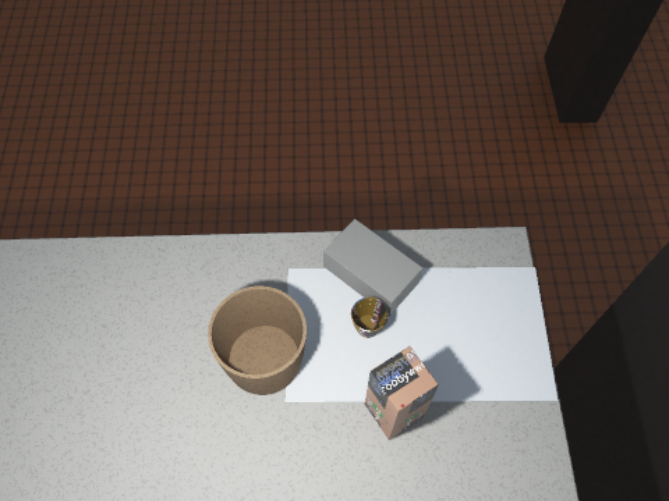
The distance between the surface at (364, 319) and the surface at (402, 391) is 8 inches.
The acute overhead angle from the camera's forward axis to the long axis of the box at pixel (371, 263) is 51°.
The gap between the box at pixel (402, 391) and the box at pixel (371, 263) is 4 inches.
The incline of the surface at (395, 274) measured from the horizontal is 0°.
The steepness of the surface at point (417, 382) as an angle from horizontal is 0°.
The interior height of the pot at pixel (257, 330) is 4 inches.
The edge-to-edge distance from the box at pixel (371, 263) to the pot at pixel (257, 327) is 4 inches.
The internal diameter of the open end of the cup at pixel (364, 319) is 2 inches.
